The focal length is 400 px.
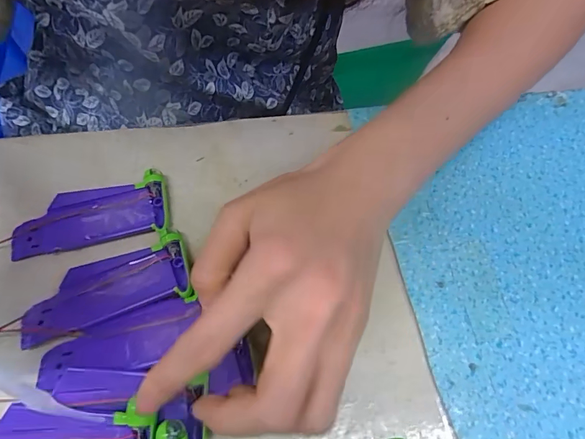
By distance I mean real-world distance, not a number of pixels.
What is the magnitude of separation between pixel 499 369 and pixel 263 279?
13.5 centimetres

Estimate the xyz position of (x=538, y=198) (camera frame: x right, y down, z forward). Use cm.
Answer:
(15.2, -1.3, 25.5)

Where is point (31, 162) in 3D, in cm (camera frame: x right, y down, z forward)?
(-17.1, -3.7, 25.5)

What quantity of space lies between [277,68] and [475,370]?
11.05 inches

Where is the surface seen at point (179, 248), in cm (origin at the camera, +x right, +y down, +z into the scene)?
(-6.4, 1.6, 22.3)

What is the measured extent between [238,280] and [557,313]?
0.176 m

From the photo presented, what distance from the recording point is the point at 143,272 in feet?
0.722

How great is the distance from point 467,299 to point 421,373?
1.94 inches

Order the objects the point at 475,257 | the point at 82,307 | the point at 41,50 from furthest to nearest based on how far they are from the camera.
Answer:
1. the point at 41,50
2. the point at 475,257
3. the point at 82,307

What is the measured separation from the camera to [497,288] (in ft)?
0.739

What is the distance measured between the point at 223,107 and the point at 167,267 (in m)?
0.178

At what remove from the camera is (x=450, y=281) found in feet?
0.742

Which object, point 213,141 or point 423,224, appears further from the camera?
point 213,141

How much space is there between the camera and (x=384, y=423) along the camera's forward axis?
7.49 inches

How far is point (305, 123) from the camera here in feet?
0.924

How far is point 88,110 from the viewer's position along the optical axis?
362 millimetres

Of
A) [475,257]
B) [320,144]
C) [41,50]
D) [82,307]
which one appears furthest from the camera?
[41,50]

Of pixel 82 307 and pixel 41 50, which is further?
pixel 41 50

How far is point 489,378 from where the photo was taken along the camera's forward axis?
7.95 inches

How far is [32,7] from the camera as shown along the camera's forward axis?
267mm

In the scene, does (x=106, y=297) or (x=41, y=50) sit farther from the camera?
(x=41, y=50)

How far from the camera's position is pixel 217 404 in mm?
162

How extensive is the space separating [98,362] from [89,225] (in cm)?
8.3
